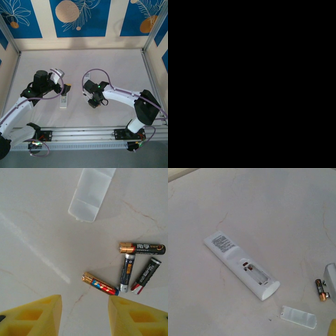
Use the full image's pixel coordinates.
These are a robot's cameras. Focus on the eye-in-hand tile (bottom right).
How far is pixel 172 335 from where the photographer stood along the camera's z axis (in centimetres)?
27.7

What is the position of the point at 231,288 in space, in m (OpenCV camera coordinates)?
(-0.039, 0.069, 0.339)

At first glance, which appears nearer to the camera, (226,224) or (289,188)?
(226,224)

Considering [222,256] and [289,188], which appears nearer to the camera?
[222,256]

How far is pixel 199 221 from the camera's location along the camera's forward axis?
437 mm

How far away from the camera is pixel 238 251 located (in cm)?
37.2

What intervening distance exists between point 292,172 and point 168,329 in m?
0.575

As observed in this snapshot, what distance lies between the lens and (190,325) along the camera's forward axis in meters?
0.290

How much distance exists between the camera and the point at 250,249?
1.316ft

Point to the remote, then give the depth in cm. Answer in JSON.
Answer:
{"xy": [240, 265], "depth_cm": 35.0}

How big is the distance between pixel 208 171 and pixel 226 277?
15.16 inches

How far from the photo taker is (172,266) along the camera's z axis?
0.353m

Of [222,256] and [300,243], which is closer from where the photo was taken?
[222,256]

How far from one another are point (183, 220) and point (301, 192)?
343mm

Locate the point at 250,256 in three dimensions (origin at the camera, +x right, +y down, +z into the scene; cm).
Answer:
(-0.4, 0.9, 39.0)

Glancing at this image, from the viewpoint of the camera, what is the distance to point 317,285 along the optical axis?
35.8 centimetres

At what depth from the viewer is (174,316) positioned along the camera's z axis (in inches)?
11.60

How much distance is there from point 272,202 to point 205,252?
0.790 ft
